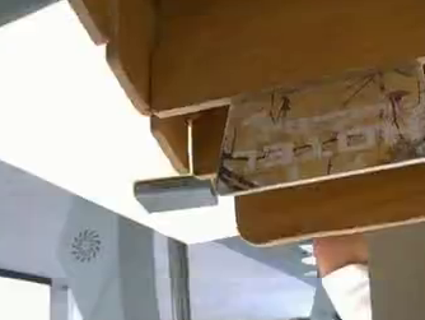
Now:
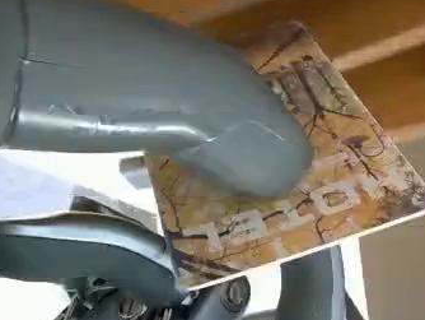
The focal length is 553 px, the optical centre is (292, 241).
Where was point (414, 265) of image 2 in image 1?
[423, 316]
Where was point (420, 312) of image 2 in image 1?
out of view
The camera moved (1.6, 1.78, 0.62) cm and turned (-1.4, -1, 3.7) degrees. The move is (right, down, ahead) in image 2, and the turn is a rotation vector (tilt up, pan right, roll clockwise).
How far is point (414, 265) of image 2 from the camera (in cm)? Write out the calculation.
Match in image 1: (423, 316)
Lens distortion: small
Corrected for the turn = (423, 316) rotated by (1.4, 1, -3.7) degrees = (437, 294)
Disparity in y = 294 − 265 = 29 px
Pixels from centre = 294 − 241 = 53 px
Depth = (focal length × move down − pixels from centre × move ahead) ÷ disparity = (553 × 1.78 − 53 × 0.62) ÷ 29 = (984.34 − 32.86) ÷ 29 = 951.48 ÷ 29 = 32.8 cm
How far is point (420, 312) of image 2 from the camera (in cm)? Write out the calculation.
Match in image 1: out of view, so can't triangulate
Depth by eye ≈ 31.7 cm
